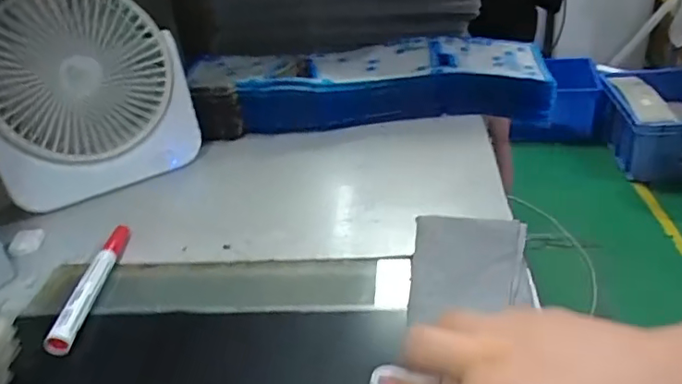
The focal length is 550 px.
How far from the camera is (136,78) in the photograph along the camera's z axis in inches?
21.56

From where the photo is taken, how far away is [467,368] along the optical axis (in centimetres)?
26.2

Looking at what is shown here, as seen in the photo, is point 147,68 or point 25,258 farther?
point 147,68

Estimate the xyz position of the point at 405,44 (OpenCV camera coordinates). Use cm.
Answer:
(8.3, -19.1, 71.1)

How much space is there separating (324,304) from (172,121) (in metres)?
0.294

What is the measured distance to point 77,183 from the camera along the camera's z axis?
54.9 centimetres

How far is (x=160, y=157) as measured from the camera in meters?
0.586

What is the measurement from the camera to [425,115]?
26.20 inches

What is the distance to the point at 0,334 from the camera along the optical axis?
0.321m

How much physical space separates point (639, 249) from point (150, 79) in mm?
1860

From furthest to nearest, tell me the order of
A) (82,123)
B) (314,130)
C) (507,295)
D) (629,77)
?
1. (629,77)
2. (314,130)
3. (82,123)
4. (507,295)

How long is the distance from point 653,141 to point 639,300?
0.729 m

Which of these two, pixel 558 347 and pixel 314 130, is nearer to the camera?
pixel 558 347

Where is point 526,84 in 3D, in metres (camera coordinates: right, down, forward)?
(0.219, -0.127, 0.646)

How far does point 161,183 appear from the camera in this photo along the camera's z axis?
58.4cm

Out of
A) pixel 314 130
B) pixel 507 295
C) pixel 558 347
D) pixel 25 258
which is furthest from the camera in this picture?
pixel 314 130

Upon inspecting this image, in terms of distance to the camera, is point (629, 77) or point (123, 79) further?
point (629, 77)

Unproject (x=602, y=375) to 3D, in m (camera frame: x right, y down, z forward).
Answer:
(0.113, 0.079, 0.237)

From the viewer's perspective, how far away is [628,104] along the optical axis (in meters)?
2.463

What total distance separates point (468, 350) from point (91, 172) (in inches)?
17.24

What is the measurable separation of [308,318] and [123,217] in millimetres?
240

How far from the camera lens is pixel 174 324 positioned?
1.304 feet

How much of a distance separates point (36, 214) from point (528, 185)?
1584 mm
